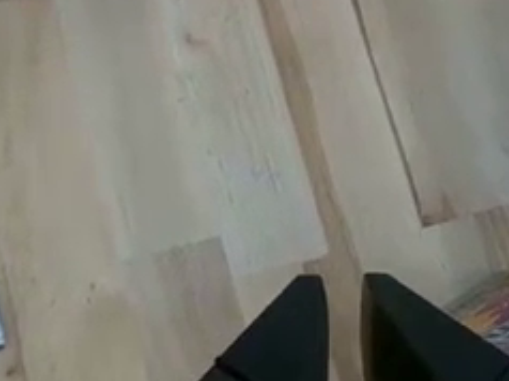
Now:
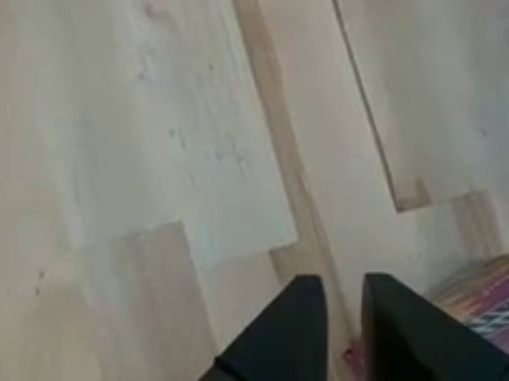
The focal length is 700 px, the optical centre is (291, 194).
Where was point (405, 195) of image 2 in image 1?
[430, 211]
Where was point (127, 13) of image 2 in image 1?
[169, 42]
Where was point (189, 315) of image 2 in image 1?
[228, 325]
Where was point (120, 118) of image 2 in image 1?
[163, 140]
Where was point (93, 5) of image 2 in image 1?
[137, 35]
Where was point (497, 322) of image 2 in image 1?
out of view
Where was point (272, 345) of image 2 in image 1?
on the gripper
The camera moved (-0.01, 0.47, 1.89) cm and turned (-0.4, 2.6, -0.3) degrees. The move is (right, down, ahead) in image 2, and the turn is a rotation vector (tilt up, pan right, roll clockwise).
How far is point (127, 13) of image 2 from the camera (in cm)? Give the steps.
Match in image 1: (169, 42)
Lens distortion: small
With the camera's turn undone = (169, 42) rotated by (0.4, -2.6, 0.3) degrees = (137, 35)
Shift in y = 35 - 13 = 22 px
Pixels from centre = 35 - 194 = -159 px
Depth = (focal length * move down - pixels from centre * move ahead) / shift = (700 * 0.47 - (-159) * 1.89) / 22 = (329 - (-300.51)) / 22 = 629.51 / 22 = 28.6 cm
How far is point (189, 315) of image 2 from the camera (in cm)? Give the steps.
Match in image 1: (228, 325)
Lens distortion: small
With the camera's turn undone = (228, 325) rotated by (0.4, -2.6, 0.3) degrees = (195, 320)
Shift in x = 195 - 189 = 6 px, too small to triangulate
Estimated depth ~ 27.0 cm
